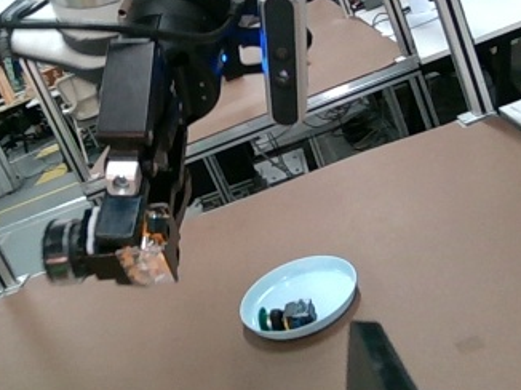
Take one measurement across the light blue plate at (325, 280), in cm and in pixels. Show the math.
Real size ~ 17.8 cm
Edges: (246, 325), (353, 271)
Apparent size = sqrt((353 - 246)**2 + (325 - 271)**2) = 120 px
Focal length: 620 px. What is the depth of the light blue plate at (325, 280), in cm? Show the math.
Distance = focal length * real size / apparent size = 620 * 17.8 / 120 = 92.0 cm
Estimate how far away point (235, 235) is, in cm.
124.0
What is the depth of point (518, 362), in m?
0.662
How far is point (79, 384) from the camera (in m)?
0.960
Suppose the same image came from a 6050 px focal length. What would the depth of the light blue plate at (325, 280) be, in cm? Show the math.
Distance = focal length * real size / apparent size = 6050 * 17.8 / 120 = 897.4 cm
